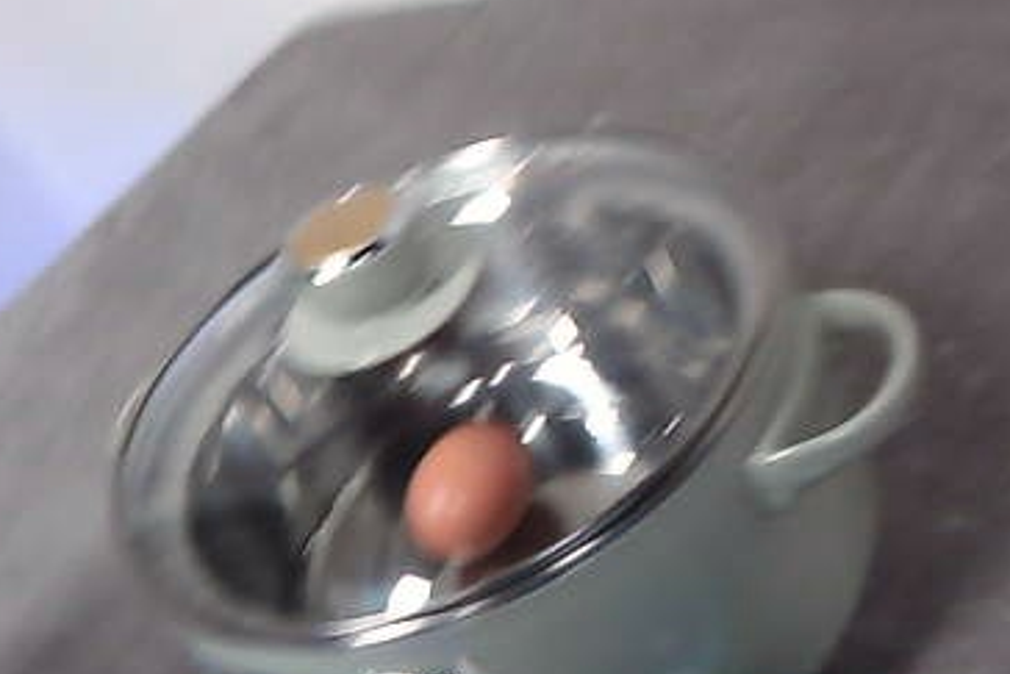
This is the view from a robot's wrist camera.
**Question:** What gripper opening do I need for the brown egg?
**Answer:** 5.2cm

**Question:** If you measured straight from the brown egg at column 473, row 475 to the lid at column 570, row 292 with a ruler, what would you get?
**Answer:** 8.1cm

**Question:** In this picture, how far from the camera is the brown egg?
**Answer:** 44.3cm

